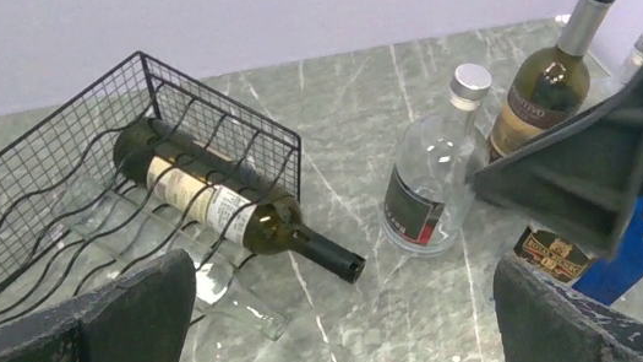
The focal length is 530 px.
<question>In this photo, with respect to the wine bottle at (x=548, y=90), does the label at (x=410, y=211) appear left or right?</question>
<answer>left</answer>
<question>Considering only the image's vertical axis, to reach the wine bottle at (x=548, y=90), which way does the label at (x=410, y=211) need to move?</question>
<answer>up</answer>
